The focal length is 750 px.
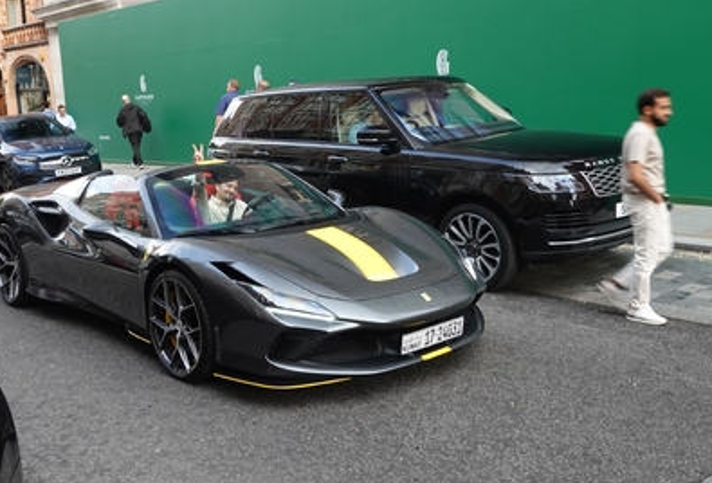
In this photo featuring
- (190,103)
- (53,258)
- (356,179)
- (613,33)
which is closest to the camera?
(53,258)

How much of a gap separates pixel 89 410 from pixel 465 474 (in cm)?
217

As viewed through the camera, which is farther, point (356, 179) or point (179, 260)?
point (356, 179)

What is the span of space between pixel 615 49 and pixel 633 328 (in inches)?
243

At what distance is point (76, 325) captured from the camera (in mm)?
5826

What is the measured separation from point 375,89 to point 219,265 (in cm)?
380

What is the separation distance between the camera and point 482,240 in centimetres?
674

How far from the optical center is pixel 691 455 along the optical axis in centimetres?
367

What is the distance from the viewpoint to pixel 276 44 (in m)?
15.5

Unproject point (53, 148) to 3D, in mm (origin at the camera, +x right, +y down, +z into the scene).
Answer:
(-5947, -1830, 14262)

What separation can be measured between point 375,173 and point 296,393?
338cm

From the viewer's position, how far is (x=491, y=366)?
4.81m

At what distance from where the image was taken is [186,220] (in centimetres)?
486

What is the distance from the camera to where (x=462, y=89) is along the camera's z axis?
8024 millimetres

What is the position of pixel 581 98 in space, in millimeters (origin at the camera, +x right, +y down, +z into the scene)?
(3161, -2026, 11081)

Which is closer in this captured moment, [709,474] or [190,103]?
[709,474]

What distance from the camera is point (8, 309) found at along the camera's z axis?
6.30 m

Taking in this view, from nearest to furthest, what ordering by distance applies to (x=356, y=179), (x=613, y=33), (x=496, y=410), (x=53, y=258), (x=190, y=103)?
1. (x=496, y=410)
2. (x=53, y=258)
3. (x=356, y=179)
4. (x=613, y=33)
5. (x=190, y=103)

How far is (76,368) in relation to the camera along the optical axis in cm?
485

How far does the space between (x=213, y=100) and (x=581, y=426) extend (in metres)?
14.6

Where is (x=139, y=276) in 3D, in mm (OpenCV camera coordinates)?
(-1401, 227, 4742)

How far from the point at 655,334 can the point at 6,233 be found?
17.2 feet

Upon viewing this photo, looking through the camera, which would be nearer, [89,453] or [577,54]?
[89,453]
